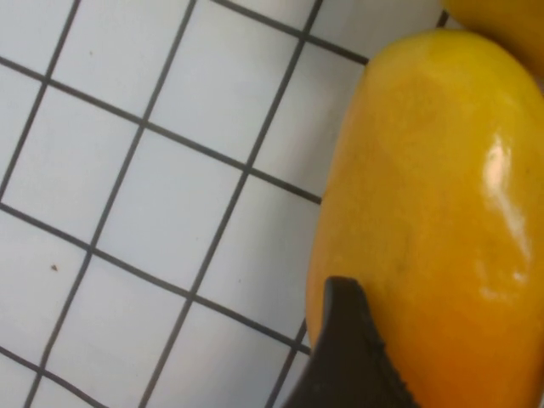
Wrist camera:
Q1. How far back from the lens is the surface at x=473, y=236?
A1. around 9.5 centimetres

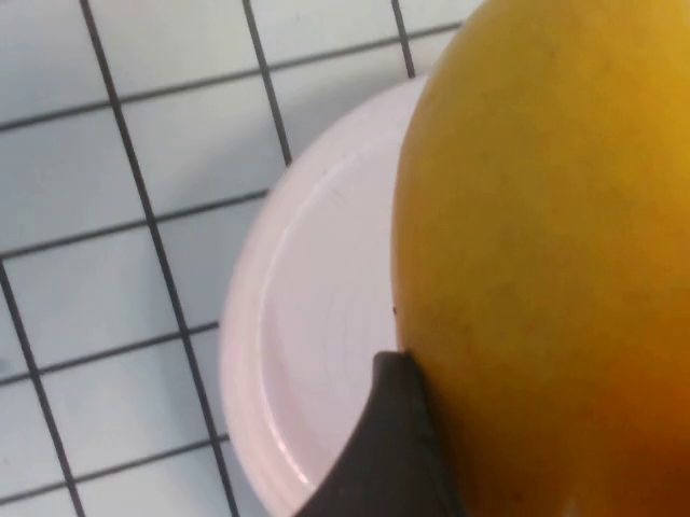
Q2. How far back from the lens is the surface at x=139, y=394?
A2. around 23.5 centimetres

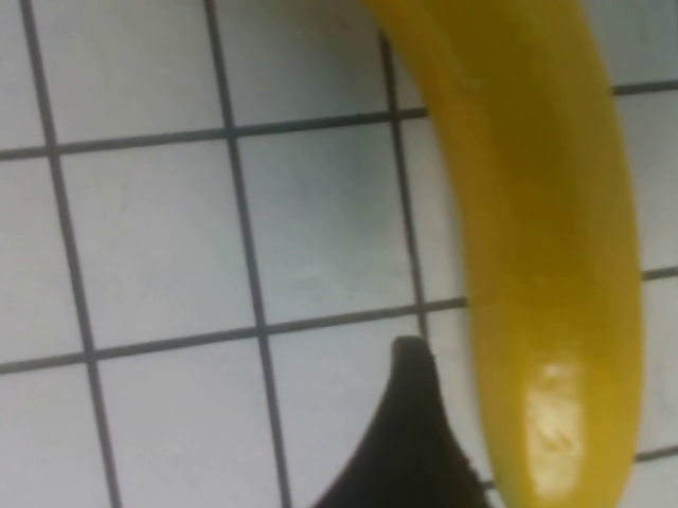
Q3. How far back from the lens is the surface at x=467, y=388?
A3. around 19.1 centimetres

